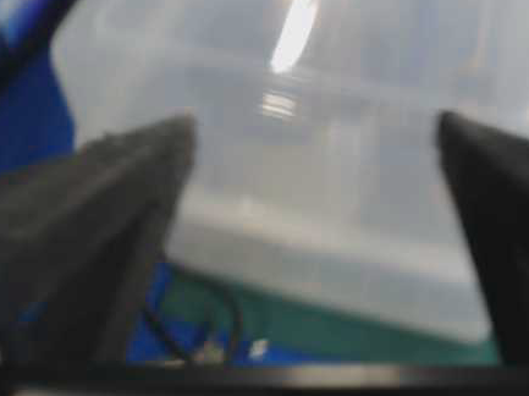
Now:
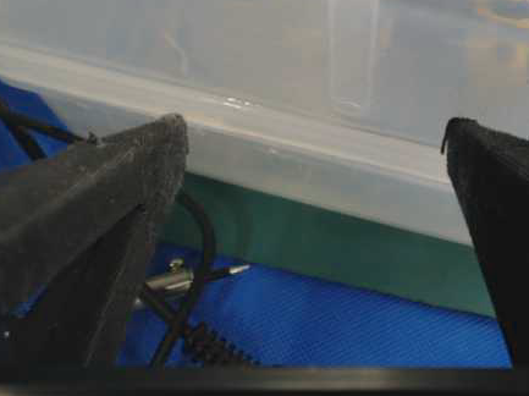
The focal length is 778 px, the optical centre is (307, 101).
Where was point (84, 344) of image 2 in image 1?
on the gripper
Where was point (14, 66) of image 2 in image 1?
hidden
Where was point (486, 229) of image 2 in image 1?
on the gripper
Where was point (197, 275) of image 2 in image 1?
[228, 349]
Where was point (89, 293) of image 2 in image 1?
on the gripper
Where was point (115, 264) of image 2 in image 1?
on the gripper
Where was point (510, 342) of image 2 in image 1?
on the gripper
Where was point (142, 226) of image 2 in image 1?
on the gripper
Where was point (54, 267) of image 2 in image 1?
on the gripper
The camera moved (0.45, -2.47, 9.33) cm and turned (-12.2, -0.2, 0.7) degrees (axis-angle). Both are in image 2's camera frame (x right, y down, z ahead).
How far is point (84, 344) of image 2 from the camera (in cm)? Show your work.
In image 1: it moves with the camera, so can't triangulate
Depth ≈ 12.3 cm
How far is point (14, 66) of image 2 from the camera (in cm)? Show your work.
In image 1: hidden, so can't triangulate
Depth ≈ 23.1 cm
